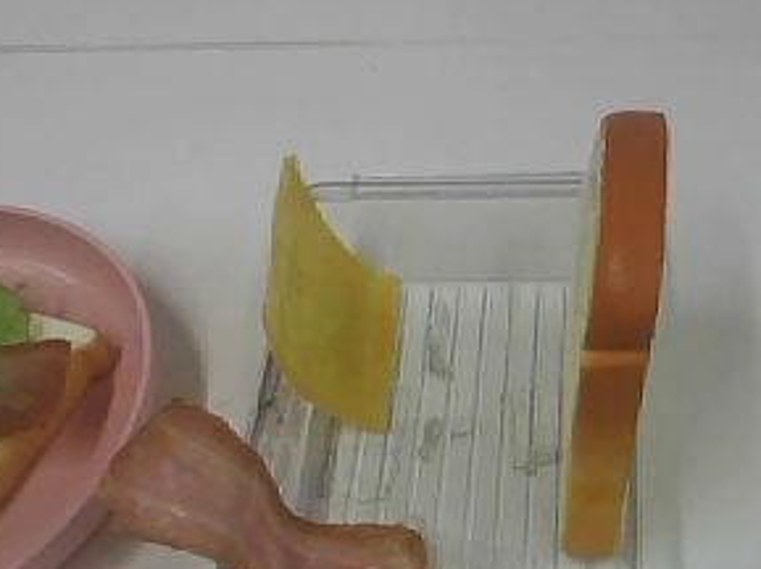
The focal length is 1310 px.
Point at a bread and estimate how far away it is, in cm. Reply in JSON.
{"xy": [612, 304], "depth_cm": 36.9}
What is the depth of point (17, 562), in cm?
43.8
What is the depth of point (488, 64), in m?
0.634
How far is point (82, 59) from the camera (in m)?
0.656
